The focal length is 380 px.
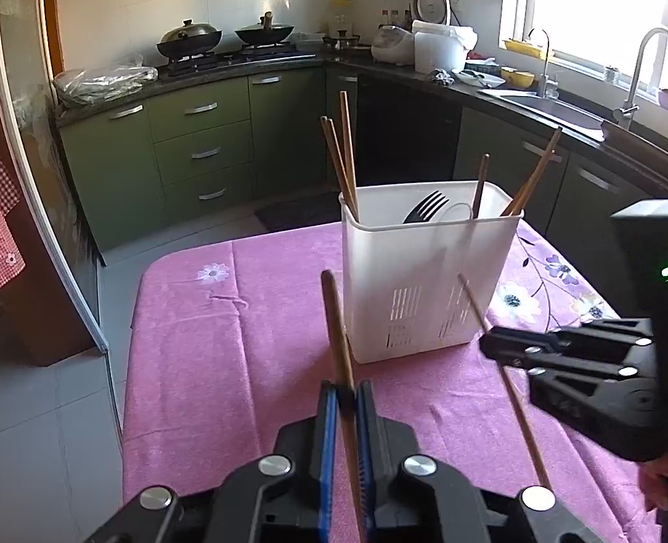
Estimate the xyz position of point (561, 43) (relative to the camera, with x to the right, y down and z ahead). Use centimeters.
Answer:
(98.5, -103.6, 122.9)

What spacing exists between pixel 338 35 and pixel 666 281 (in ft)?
7.371

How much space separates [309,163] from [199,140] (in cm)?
62.6

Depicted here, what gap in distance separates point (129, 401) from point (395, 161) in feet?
4.620

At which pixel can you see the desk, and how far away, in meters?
(224,340), 0.384 meters

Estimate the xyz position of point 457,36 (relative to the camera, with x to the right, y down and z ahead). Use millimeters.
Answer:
(454, -897, 1175)

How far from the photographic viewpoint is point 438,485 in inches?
2.63

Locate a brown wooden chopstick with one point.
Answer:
[342, 364]

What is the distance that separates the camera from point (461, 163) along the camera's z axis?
46.77 inches

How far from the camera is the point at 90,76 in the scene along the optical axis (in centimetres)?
123.4

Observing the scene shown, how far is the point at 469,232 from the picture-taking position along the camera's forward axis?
0.274m

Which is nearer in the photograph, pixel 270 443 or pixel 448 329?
pixel 270 443

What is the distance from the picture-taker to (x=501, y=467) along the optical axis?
0.874ft

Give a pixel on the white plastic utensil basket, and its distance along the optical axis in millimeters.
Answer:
[422,289], 306 millimeters

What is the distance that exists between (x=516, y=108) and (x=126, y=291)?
167.2 centimetres

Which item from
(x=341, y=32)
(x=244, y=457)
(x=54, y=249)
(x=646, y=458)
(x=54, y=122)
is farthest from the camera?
(x=341, y=32)

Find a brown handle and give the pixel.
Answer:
[480, 185]

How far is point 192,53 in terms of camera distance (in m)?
1.530

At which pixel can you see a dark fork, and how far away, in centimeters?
[424, 207], 31.9 centimeters

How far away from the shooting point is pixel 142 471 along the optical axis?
0.264m

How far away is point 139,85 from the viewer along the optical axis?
55.06 inches

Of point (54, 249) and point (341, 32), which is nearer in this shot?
point (54, 249)
